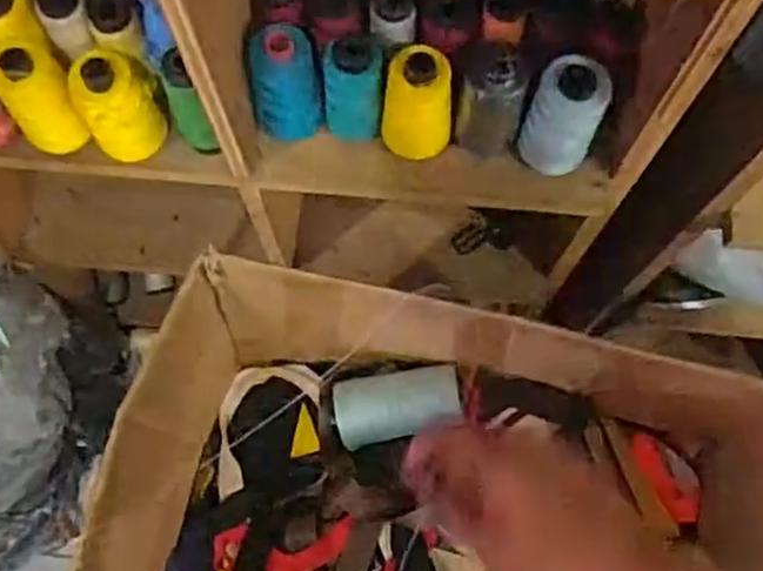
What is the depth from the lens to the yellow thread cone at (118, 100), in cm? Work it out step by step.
Opposite edges: (89, 51), (151, 159)
Actual size parallel to the image plane ≈ 10.3 cm
Apparent size = sqrt((151 - 89)^2 + (159 - 51)^2) = 125 px
Focal length ≈ 830 px
Depth = focal length * actual size / apparent size = 830 * 10.3 / 125 = 68.4 cm
